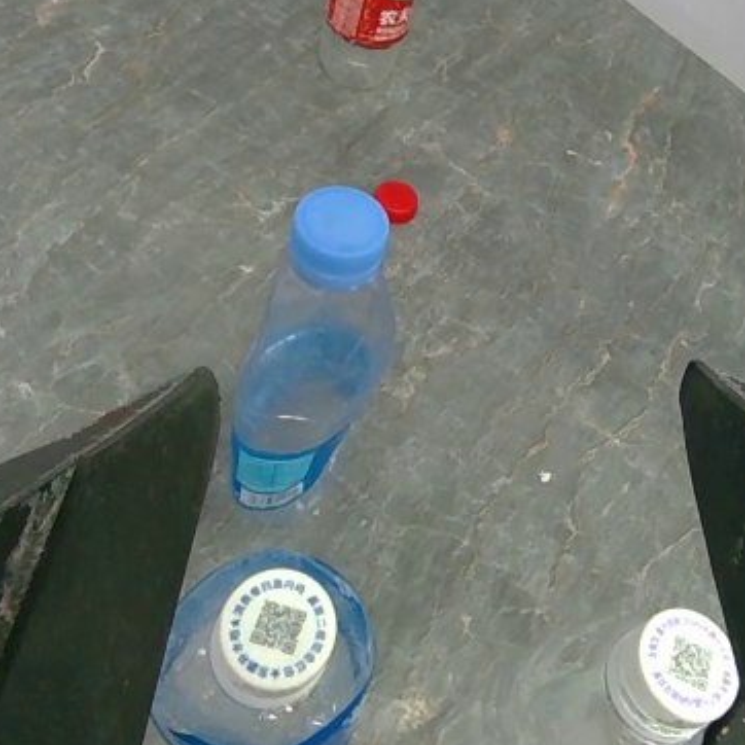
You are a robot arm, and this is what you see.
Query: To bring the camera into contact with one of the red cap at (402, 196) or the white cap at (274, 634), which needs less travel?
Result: the white cap
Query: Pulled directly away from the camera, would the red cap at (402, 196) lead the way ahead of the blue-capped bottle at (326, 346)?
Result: yes
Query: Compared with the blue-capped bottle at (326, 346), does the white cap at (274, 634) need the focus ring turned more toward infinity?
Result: no
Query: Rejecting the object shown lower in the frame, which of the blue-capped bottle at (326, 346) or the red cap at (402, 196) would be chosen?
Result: the red cap
